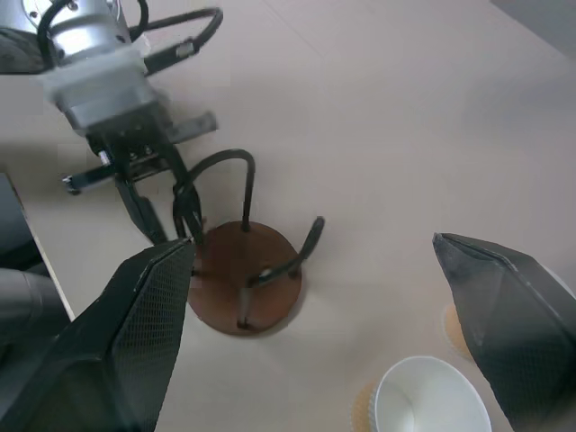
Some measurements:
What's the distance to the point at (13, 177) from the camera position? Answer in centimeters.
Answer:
33.1 cm
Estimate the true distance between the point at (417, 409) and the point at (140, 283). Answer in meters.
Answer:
0.278 m
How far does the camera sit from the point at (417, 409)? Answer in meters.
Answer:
0.272 m
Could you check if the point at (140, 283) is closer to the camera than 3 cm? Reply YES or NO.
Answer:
NO
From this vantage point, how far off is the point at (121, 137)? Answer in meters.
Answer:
0.210 m
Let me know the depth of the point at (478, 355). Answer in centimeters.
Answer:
8.0 cm
